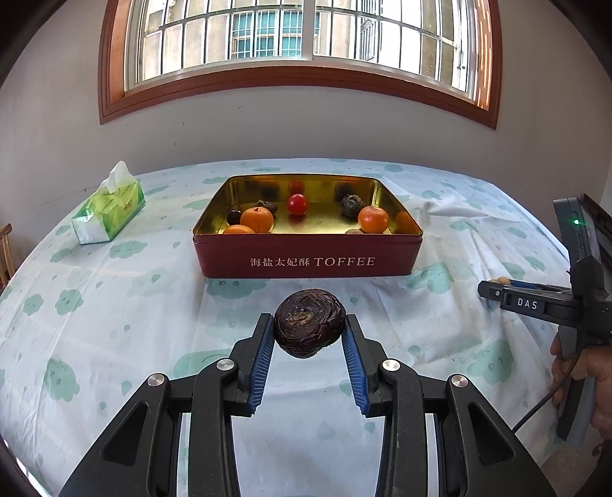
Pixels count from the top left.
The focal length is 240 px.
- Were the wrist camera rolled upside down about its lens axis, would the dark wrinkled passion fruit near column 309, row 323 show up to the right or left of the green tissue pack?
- left
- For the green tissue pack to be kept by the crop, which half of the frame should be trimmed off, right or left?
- right
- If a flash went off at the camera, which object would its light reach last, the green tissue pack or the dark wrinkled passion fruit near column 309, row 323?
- the green tissue pack
